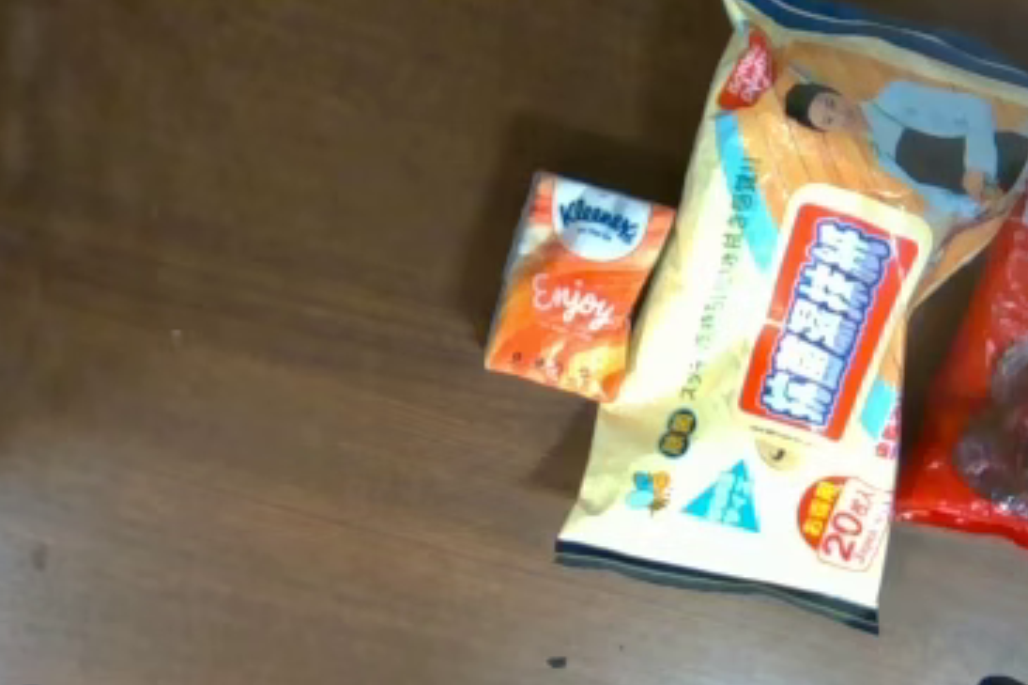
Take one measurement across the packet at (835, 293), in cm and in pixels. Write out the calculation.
Physical size ~ 21.2 cm
Opposite edges: (747, 587), (915, 29)
Size in pixels = sqrt((915 - 747)**2 + (587 - 29)**2) = 583 px
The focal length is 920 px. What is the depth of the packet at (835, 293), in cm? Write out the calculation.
Distance from the camera = focal length * physical size / size in pixels = 920 * 21.2 / 583 = 33.5 cm
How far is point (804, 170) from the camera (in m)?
0.33
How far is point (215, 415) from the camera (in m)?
0.36
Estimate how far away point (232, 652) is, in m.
0.38
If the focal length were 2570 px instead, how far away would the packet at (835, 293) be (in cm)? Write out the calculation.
Distance from the camera = focal length * physical size / size in pixels = 2570 * 21.2 / 583 = 93.5 cm
